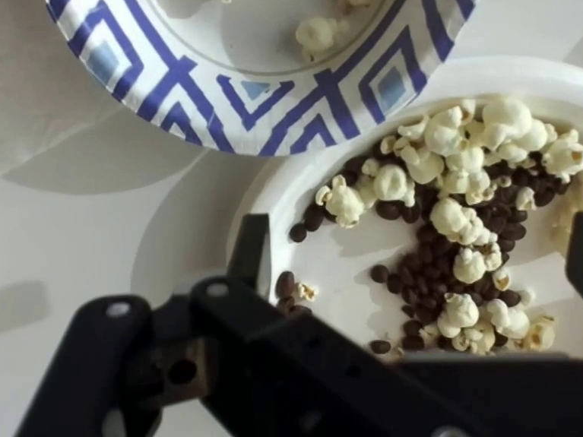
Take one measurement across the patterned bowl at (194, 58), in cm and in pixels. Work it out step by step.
Real size ≈ 13.5 cm
Opposite edges: (55, 22), (464, 22)
Size in pixels = 464 − 55 = 409 px
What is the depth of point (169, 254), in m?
0.255
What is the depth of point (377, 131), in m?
0.220
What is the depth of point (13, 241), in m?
0.253
